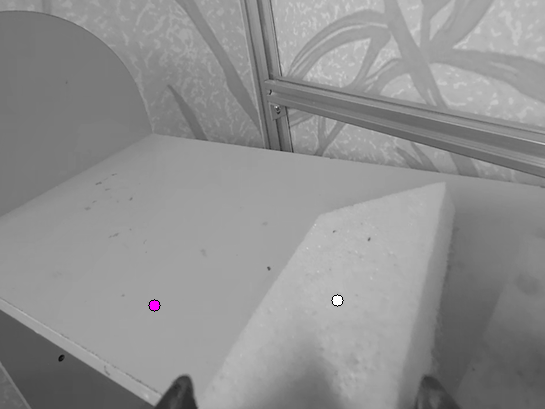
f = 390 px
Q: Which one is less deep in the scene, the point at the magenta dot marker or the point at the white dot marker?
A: the point at the white dot marker
